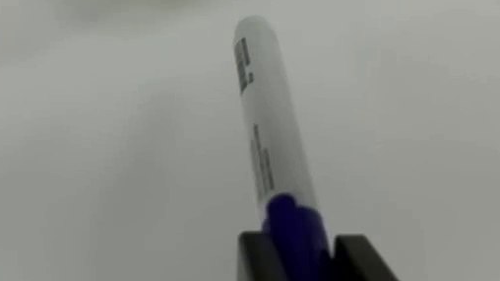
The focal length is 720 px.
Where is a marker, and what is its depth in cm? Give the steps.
Pixel: (279, 162)
Endpoints: (257, 193), (311, 179)
Span in pixels = √((311 − 257)² + (193 − 179)²) = 56 px
Physical span ≈ 1.5 cm
Depth = focal length × physical span / span in pixels = 720 × 1.5 / 56 = 19.3 cm
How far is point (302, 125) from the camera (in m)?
0.365
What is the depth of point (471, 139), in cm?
37.3
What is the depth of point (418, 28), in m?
0.356
